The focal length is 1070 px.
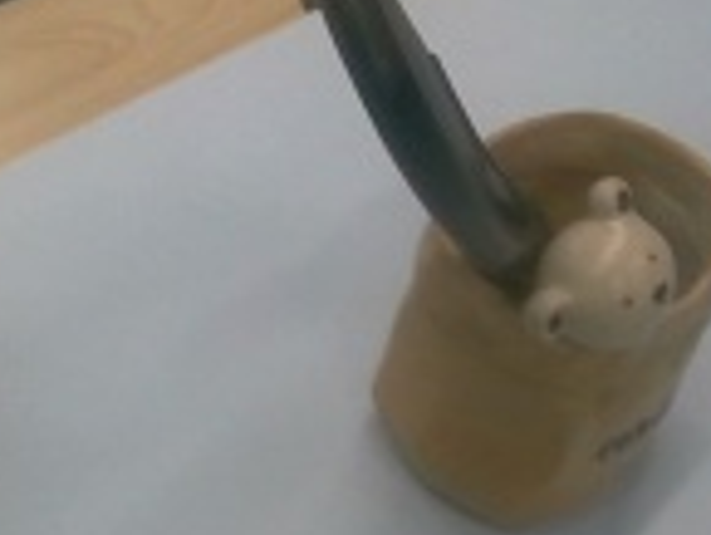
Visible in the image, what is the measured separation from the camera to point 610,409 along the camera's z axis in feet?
0.793

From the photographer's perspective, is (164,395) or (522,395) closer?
(522,395)

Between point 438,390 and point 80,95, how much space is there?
21.7 centimetres

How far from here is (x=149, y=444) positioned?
0.288 metres

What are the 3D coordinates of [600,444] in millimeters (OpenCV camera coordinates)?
(59, 43, 251)

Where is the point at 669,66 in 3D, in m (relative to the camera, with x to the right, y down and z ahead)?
(0.123, -0.078, 0.420)

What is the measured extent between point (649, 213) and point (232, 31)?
225 mm

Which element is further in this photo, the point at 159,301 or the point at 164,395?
the point at 159,301

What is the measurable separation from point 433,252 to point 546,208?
1.88 inches

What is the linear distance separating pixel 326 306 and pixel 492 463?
8.8cm

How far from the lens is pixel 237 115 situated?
380 millimetres

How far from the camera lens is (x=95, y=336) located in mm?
311

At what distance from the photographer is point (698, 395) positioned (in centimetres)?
31.2

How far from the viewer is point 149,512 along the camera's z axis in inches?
10.75

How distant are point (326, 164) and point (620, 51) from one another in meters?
0.137

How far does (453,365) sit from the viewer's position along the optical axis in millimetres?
249

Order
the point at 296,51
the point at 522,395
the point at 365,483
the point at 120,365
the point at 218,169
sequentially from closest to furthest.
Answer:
the point at 522,395, the point at 365,483, the point at 120,365, the point at 218,169, the point at 296,51

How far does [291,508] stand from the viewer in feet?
0.910

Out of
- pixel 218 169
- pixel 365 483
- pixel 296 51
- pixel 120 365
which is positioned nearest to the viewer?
pixel 365 483

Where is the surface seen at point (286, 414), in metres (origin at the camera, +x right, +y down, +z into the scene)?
(-0.019, 0.042, 0.297)

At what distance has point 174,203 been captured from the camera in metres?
0.349

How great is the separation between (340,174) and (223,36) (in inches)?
4.33

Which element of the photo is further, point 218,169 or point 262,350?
point 218,169
